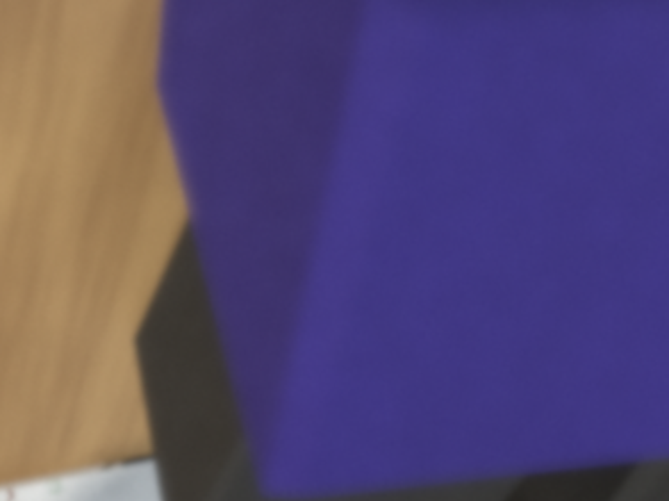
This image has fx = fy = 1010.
Input: Estimate depth: the cube at column 594, row 141. In centimeters, please. Roughly is fine.
Output: 4
Input: From where this photo was taken, how far away is the surface at column 134, row 56, in centimeters? Roughly is fine.
Output: 8
Input: What's the z-distance of the surface at column 127, row 4 from the camera, in centimeters? Roughly is fine.
Output: 7
Input: Estimate how far from the lens the surface at column 125, row 216 is. In centimeters, please. Roughly is fine.
Output: 9
Input: Kindly provide the distance between the surface at column 125, row 216 and the cube at column 594, row 141. In centimeters, please. Roughly is fine.
Output: 5
